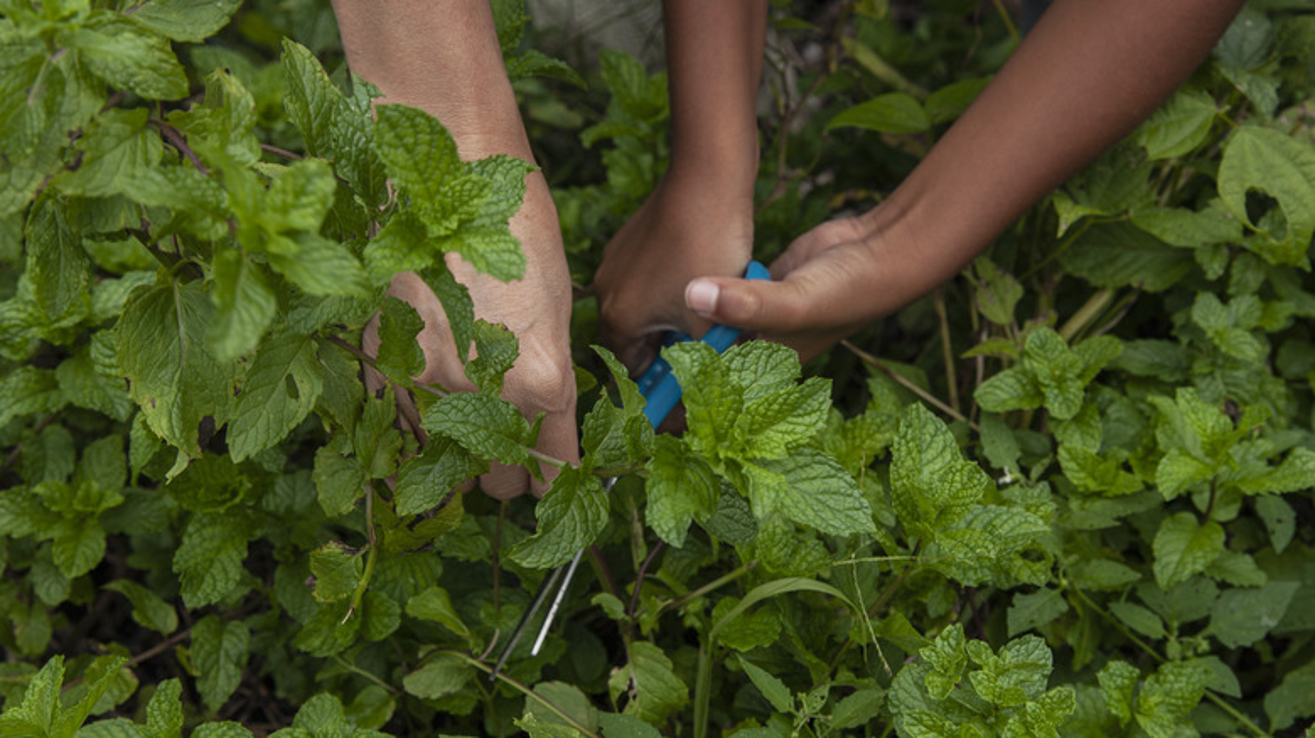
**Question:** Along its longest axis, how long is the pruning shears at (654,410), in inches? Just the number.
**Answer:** 8.0

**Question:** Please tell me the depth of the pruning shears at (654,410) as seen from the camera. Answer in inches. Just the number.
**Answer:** 22.6

